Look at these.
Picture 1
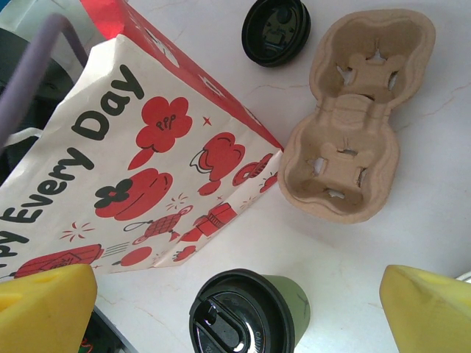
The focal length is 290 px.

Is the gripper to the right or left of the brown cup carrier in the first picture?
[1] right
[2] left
2
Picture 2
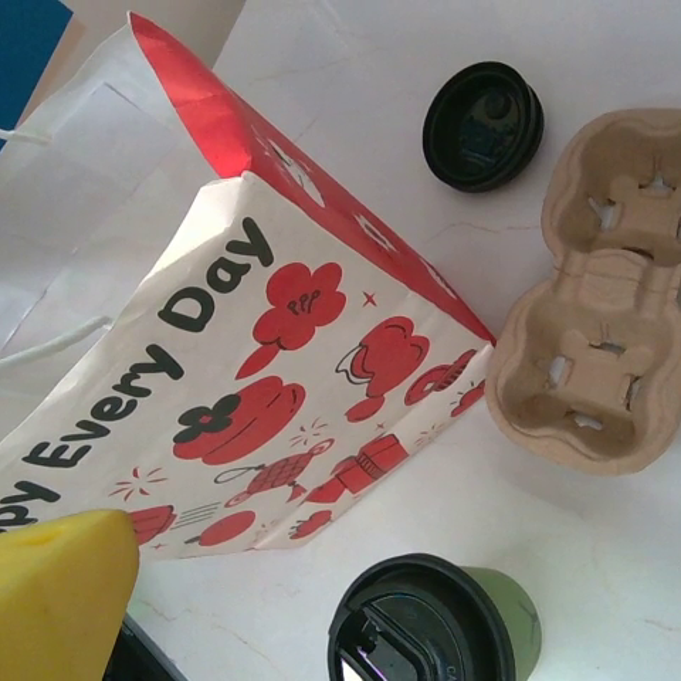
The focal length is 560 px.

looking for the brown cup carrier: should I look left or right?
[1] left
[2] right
2
